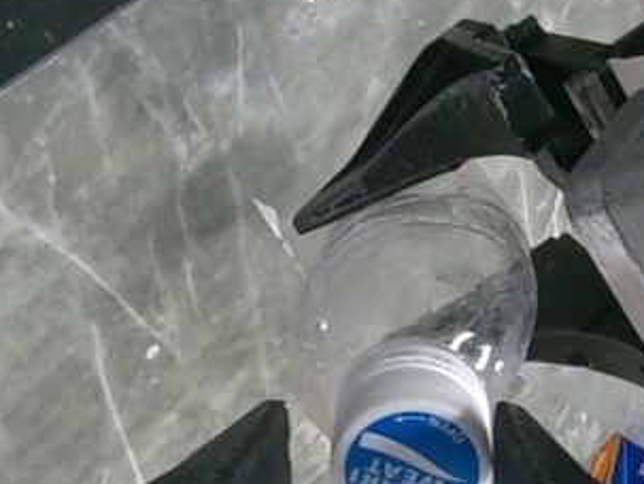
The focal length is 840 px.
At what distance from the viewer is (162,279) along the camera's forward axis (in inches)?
16.19

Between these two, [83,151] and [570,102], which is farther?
[83,151]

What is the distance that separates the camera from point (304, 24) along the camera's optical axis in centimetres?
41.3

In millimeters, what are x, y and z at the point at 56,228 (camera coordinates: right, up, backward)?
(-116, 5, -385)

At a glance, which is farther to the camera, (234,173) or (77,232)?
(234,173)

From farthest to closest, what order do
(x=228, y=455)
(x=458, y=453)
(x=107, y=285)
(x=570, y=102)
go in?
(x=107, y=285) > (x=570, y=102) > (x=458, y=453) > (x=228, y=455)

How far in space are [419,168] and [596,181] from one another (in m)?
0.093

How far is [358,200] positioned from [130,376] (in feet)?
0.672

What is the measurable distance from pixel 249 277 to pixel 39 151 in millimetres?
114

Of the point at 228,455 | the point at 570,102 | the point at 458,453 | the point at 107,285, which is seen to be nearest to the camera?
the point at 228,455

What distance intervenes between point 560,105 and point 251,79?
23.2cm

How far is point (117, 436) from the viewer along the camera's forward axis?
42.0 centimetres

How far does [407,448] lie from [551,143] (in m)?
0.084

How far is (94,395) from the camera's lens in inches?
16.16

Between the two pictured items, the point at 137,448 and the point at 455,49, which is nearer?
the point at 455,49

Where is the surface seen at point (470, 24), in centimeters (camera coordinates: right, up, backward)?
(4.5, 6.4, -25.2)

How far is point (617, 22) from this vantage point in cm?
49.3

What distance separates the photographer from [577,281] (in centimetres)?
25.8

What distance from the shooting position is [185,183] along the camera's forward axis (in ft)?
1.329

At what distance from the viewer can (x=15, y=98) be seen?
0.367 m

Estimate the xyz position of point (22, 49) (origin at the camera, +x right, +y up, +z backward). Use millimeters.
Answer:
(-123, 79, -369)

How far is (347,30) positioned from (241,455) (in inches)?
13.23

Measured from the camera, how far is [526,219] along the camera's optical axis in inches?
19.63
